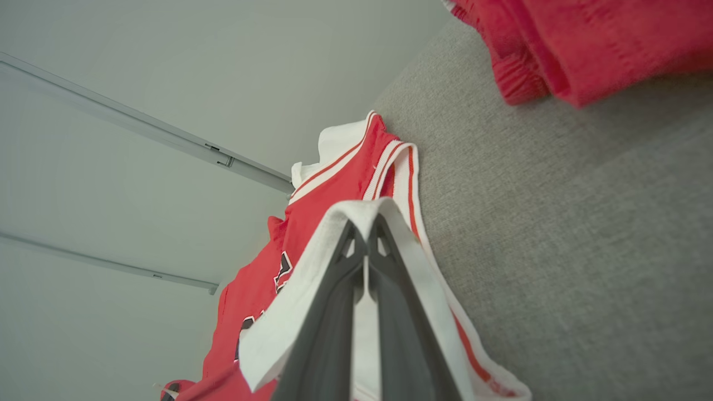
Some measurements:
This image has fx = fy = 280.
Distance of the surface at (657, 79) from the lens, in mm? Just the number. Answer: 84
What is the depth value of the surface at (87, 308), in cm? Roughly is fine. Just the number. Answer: 105
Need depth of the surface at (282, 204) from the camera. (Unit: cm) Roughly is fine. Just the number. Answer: 84
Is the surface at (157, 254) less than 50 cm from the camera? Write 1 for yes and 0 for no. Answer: 0
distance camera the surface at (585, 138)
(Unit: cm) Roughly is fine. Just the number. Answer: 10
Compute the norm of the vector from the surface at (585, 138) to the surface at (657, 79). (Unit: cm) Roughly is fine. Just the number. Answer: 3
